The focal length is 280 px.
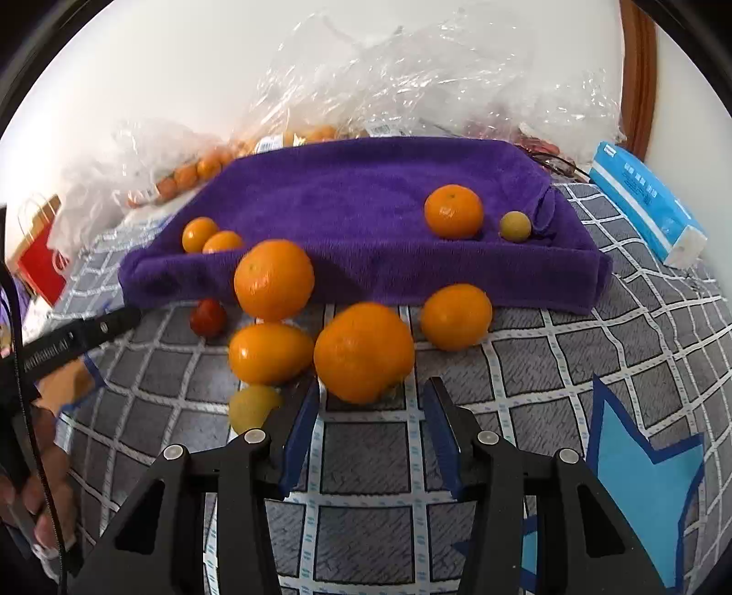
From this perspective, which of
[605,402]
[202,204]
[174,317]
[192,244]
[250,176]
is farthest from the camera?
[250,176]

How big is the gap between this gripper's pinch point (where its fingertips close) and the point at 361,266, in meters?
0.062

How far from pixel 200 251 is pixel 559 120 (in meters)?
0.477

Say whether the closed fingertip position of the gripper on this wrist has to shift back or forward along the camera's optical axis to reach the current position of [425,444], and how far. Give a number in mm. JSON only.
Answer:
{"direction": "back", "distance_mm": 21}

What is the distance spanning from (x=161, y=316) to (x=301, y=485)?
164 millimetres

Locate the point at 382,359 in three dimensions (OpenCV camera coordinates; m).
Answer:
(0.004, 0.018, 0.106)

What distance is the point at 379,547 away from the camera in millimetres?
78

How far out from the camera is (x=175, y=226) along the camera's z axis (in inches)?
7.82

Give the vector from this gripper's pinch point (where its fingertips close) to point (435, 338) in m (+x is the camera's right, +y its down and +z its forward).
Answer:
(0.029, -0.024, 0.000)

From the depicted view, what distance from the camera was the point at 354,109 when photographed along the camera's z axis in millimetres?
304

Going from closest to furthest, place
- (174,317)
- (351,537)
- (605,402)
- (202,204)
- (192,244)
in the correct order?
(351,537)
(605,402)
(174,317)
(192,244)
(202,204)

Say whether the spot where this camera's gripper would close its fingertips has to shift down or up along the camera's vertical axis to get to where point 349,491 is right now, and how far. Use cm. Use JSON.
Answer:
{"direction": "down", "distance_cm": 3.5}

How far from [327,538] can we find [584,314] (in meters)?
0.180

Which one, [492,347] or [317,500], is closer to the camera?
[317,500]

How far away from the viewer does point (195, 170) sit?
1.121ft

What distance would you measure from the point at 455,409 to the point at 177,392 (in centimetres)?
14.6

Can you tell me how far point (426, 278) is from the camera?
0.474 feet

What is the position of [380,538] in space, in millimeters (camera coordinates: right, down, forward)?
(4, 85, 81)

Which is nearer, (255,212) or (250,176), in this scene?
(255,212)

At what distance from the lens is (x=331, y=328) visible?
0.373 feet

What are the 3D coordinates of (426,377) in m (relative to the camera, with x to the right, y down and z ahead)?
(0.026, 0.031, 0.130)

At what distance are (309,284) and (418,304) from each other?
0.062 metres

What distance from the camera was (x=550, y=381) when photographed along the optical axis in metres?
0.118

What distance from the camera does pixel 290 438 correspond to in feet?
0.247

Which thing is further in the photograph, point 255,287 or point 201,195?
point 201,195

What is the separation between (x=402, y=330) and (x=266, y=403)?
0.210 feet

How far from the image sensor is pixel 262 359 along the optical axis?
0.386ft
